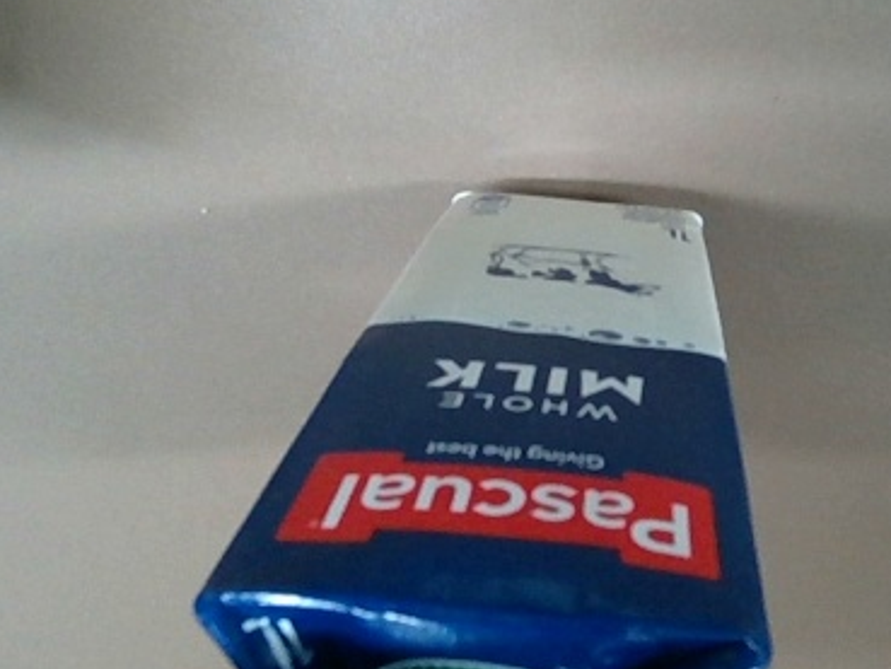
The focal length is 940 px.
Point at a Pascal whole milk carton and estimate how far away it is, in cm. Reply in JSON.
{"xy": [481, 592], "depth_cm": 11.3}
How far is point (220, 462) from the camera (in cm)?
35.0
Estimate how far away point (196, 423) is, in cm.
34.5
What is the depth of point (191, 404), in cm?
34.2
